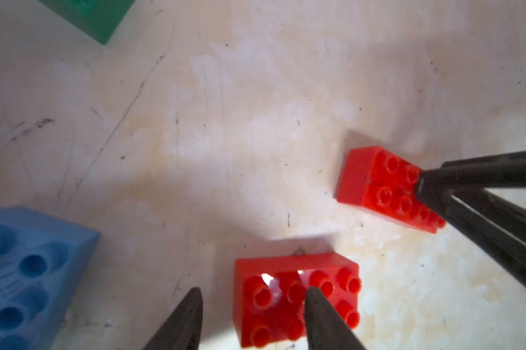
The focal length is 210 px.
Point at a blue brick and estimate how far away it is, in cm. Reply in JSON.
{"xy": [22, 254], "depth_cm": 6.6}
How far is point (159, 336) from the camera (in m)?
0.066
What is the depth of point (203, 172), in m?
0.101
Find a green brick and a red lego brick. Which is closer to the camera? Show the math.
Green brick: pixel (96, 16), depth ≈ 7.6 cm
Red lego brick: pixel (379, 178), depth ≈ 11.0 cm
Depths: 7.6 < 11.0
Closer: green brick
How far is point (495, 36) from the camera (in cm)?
16.7
